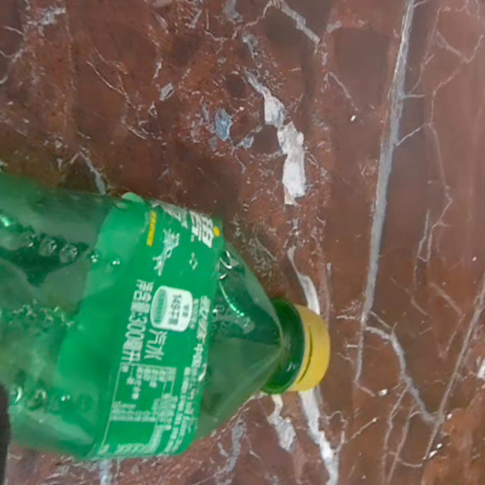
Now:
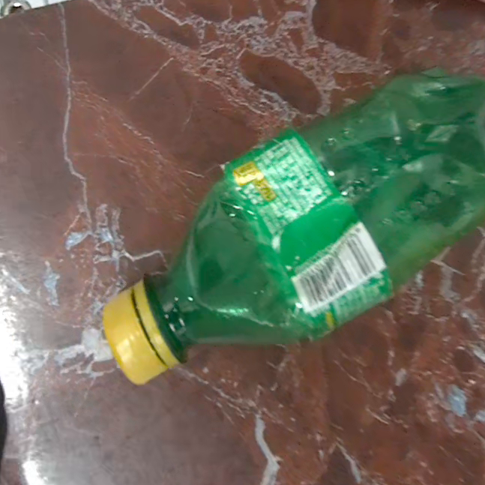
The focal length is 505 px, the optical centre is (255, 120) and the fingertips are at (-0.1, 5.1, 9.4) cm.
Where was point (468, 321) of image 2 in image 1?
[248, 46]
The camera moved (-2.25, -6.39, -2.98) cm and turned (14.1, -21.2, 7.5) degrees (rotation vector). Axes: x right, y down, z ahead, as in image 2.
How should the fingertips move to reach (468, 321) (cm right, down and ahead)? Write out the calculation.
Same point in image 1: (248, 46)
Lens distortion: small, but non-square pixels can throw off triangulation
Estimated depth ≈ 21.7 cm
Right of the camera ≈ 9.2 cm
Down from the camera ≈ 8.1 cm
From the fingertips = (right, down, depth) - fingertips = (9.2, 8.1, 21.7) - (-0.1, 5.1, 9.4) = (9.3, 3.0, 12.3) cm
Between the fingers? no
